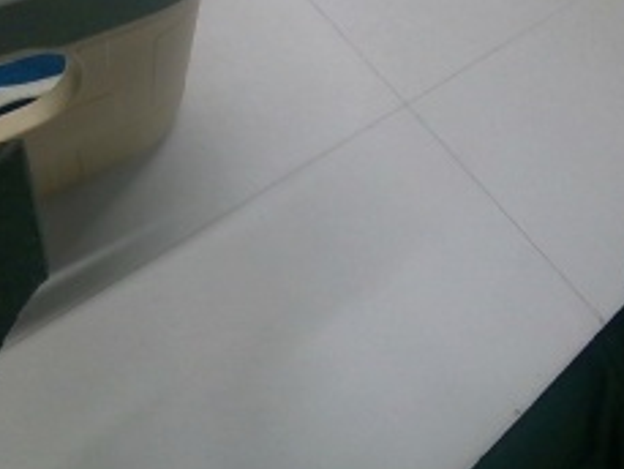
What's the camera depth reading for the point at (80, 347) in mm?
Its depth is about 165 mm.

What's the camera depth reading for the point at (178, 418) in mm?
Its depth is about 164 mm.

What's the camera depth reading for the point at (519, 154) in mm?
Its depth is about 233 mm.

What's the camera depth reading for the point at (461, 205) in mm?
Its depth is about 216 mm.

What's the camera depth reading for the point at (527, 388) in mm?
Its depth is about 193 mm.

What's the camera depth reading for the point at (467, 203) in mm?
Its depth is about 218 mm.

